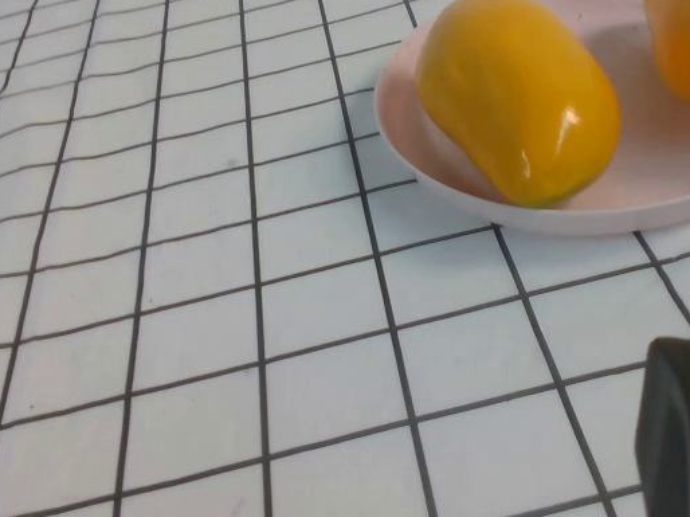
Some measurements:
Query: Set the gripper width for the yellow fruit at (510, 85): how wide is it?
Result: approximately 6.0 cm
